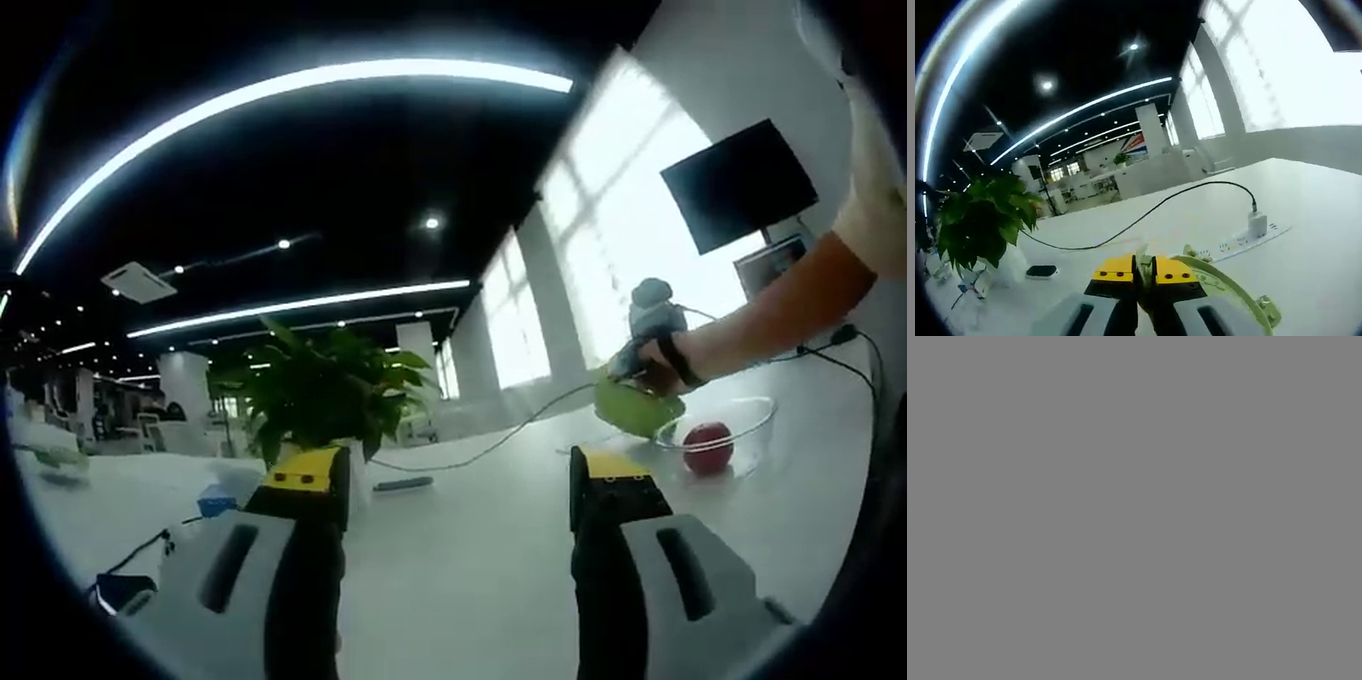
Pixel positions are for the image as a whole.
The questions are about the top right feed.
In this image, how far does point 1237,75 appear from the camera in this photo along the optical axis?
4.581 feet

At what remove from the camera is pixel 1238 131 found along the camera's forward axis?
1819mm

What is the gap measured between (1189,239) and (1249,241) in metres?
0.14

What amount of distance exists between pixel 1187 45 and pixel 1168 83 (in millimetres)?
1772

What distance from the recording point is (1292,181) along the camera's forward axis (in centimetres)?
39.0

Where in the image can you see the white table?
[1328,220]

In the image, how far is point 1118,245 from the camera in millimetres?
430

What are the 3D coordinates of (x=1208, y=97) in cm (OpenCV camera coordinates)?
(118.6, -125.8, 248.2)

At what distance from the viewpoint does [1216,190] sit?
60.0 centimetres

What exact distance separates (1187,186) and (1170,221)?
0.38 meters

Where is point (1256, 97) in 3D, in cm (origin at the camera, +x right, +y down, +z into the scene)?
(116.3, -74.9, 122.7)

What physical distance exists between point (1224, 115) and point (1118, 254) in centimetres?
237.4

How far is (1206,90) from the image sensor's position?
96.03 inches

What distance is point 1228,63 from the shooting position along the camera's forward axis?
1463 millimetres

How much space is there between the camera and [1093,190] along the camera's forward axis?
453.2cm

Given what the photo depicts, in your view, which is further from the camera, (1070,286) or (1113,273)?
(1070,286)

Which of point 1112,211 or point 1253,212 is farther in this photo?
point 1112,211

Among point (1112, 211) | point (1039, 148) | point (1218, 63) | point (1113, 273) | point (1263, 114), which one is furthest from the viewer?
point (1039, 148)
